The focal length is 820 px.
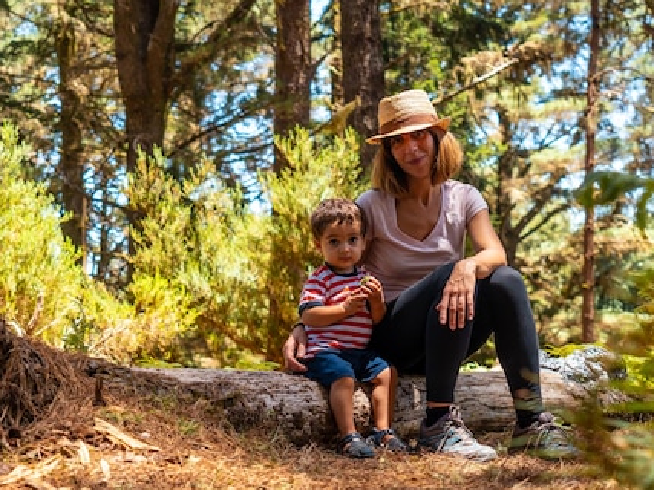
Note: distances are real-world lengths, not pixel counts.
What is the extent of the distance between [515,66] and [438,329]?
8550mm

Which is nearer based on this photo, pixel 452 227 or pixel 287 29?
pixel 452 227

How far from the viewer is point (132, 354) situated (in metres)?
6.58

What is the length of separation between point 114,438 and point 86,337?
129 inches

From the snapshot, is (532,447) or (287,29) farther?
(287,29)

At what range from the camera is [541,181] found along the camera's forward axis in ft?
62.8

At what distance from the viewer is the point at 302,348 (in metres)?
3.97

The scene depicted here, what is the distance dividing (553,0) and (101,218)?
9236mm

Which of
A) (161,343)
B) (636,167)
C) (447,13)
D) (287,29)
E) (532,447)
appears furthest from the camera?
(636,167)

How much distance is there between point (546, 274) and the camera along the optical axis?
18.1m

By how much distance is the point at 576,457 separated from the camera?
3.32m

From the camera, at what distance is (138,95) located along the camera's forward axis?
448 inches

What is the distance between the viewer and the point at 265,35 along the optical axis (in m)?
12.2

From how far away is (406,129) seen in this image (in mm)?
3956

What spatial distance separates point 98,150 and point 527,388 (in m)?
12.7

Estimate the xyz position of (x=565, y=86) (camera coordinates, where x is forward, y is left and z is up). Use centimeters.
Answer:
(1884, -541, 359)

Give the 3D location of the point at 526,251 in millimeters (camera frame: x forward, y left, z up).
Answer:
(21208, -5112, -183)

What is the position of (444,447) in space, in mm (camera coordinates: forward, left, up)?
(3570, -516, -889)

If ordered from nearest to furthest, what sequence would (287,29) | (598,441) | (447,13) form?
(598,441)
(287,29)
(447,13)

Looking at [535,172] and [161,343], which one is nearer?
[161,343]

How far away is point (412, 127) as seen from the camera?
13.0 feet

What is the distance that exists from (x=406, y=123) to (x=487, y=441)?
159 cm

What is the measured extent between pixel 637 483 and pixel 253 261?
591cm
